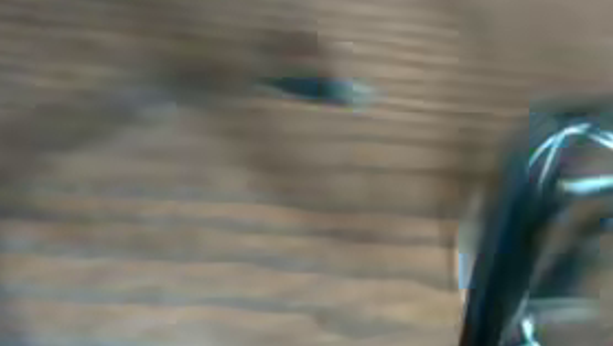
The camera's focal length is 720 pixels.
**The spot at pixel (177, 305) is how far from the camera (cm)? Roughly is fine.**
25 centimeters

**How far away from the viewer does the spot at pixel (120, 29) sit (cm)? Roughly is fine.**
26 centimeters

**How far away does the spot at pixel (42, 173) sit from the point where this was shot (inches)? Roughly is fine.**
10 inches

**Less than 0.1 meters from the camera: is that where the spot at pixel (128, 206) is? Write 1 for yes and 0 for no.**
0

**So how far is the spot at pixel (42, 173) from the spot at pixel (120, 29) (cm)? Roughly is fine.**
5 centimeters

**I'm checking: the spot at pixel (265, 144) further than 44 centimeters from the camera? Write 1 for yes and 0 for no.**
0

